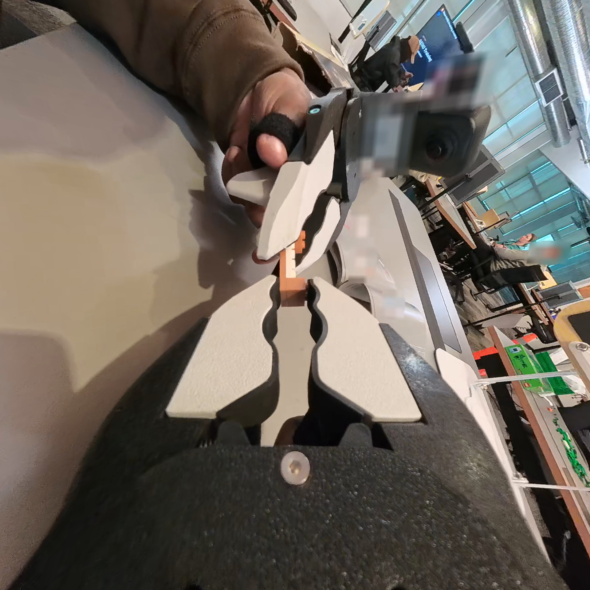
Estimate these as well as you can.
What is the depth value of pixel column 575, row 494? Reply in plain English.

Roughly 1.047 meters from the viewpoint.

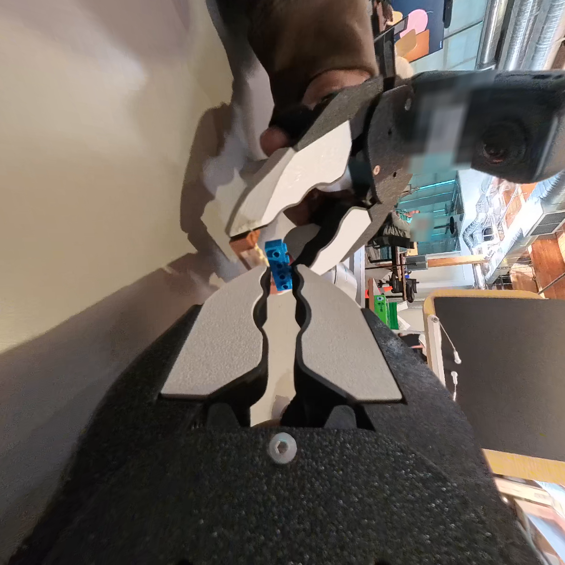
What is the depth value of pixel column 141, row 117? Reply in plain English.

Roughly 0.128 meters from the viewpoint.

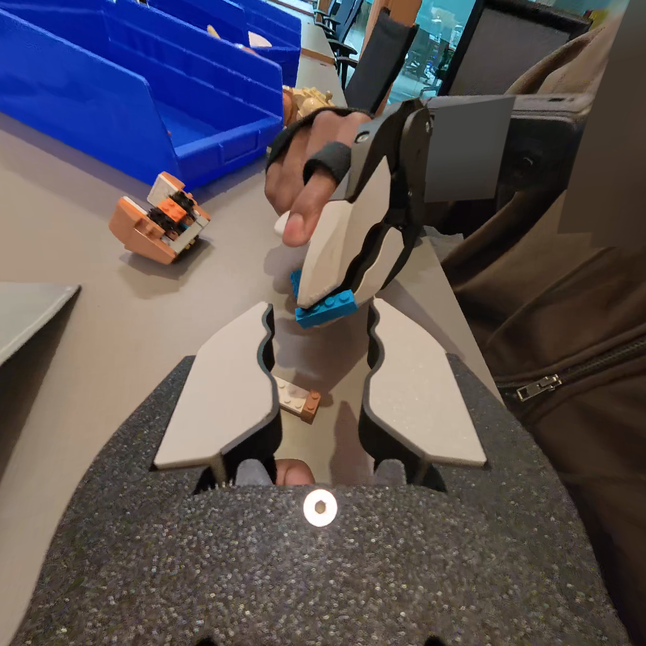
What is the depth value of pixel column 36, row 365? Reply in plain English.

Roughly 0.163 meters from the viewpoint.

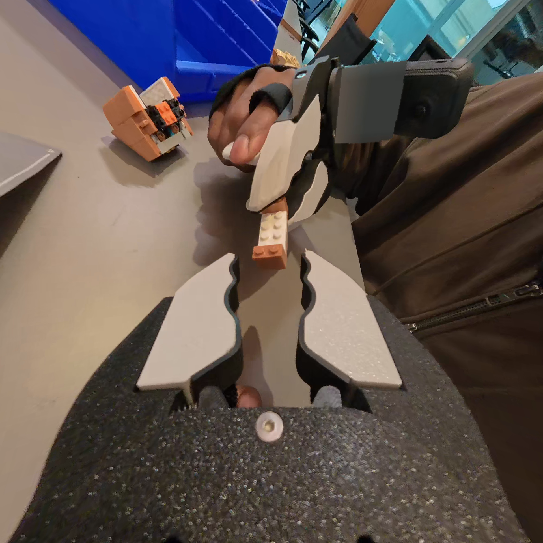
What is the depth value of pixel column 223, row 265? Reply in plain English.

Roughly 0.113 meters from the viewpoint.

